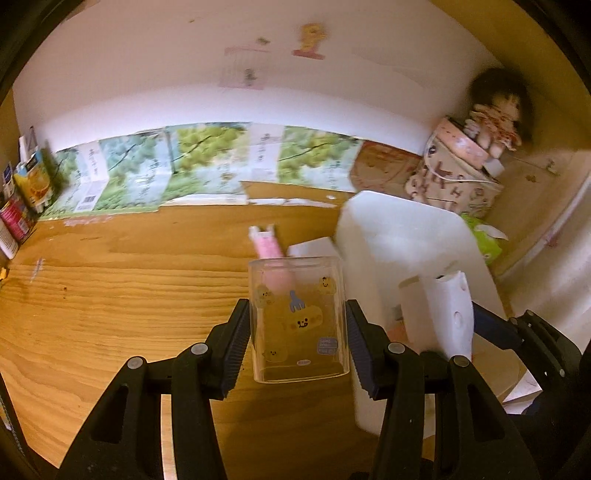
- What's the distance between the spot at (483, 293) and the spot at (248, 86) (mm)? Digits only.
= 499
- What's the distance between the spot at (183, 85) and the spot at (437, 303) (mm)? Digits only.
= 410
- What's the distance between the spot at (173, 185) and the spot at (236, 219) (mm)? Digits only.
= 151
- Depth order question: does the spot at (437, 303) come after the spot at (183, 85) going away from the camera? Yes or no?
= no
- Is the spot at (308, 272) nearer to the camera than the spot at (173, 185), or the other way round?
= spot at (308, 272)
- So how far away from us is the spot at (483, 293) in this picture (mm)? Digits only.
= 268
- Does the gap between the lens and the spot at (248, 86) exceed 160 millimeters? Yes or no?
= yes
